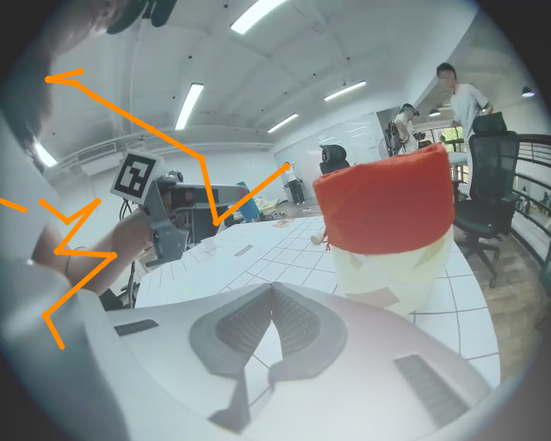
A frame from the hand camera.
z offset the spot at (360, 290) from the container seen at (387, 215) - 4.7 cm
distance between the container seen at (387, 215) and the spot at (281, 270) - 28.1 cm
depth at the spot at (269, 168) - 544.4 cm
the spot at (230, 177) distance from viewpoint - 415.6 cm
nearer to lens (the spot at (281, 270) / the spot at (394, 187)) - the spot at (394, 187)
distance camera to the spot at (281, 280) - 28.4 cm
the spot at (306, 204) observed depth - 437.8 cm
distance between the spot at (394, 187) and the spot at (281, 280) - 27.7 cm
